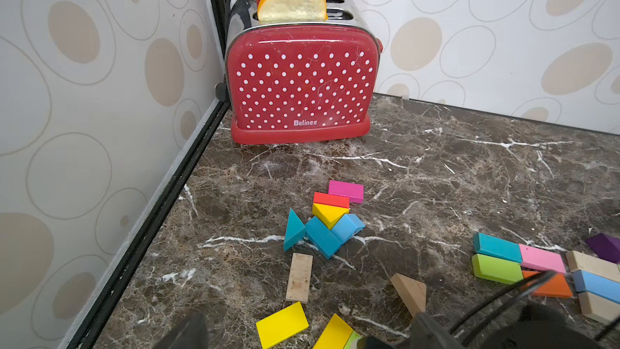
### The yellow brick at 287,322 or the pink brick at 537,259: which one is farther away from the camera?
It would be the pink brick.

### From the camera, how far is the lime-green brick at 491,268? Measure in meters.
It's 0.350 m away.

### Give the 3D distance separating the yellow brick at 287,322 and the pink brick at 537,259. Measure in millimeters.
Estimated: 381 mm.

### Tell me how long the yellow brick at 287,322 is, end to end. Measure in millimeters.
Roughly 60 mm at its longest.

